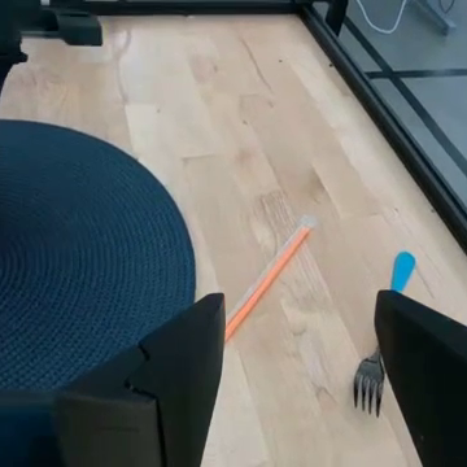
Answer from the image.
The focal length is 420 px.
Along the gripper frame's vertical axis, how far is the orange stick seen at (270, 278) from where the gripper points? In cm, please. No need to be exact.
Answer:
down by 11
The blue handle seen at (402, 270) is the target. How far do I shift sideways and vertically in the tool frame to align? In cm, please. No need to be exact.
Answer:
right by 13 / down by 11
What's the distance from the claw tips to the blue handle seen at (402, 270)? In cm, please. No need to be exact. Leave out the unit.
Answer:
31
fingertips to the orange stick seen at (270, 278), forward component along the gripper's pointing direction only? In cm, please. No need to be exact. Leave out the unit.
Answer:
24
